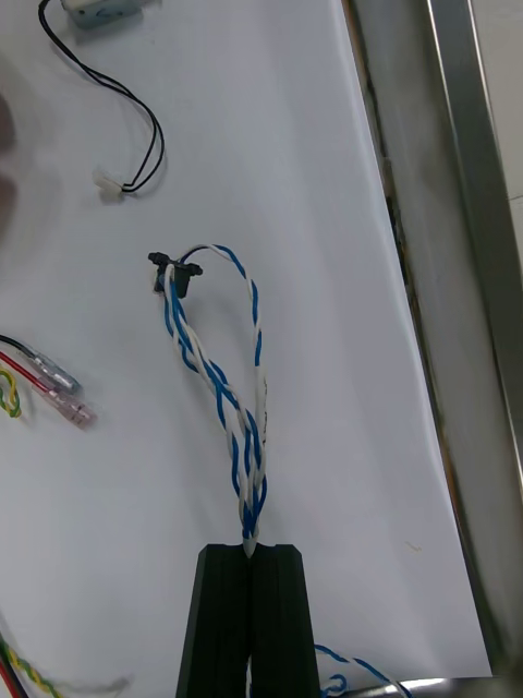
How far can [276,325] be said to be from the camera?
14.5 cm

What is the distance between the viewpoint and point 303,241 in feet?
0.463

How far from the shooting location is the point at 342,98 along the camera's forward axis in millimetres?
135

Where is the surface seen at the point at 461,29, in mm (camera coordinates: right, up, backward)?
(52, 79, -106)

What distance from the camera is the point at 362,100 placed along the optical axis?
0.134m

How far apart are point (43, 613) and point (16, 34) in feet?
0.651

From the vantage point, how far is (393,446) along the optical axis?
5.92 inches

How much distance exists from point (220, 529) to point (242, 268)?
0.304ft

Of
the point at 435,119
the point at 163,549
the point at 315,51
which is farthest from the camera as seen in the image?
the point at 163,549

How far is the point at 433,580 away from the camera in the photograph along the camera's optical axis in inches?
6.18

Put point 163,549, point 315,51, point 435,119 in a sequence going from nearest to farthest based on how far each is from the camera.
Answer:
1. point 435,119
2. point 315,51
3. point 163,549

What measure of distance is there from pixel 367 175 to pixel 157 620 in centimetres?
17.5

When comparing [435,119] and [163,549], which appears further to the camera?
[163,549]

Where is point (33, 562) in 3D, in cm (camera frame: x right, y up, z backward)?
(-8.0, -7.8, -15.6)

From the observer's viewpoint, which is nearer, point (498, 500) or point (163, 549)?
point (498, 500)

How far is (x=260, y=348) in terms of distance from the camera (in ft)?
0.479

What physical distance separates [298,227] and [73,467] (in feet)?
0.372

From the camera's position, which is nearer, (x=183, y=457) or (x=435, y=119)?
(x=435, y=119)

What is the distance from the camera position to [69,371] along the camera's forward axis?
0.147 meters

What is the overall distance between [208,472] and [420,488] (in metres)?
0.075

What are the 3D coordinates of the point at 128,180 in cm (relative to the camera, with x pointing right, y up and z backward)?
(-4.0, 5.4, -13.9)

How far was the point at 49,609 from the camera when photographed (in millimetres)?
159
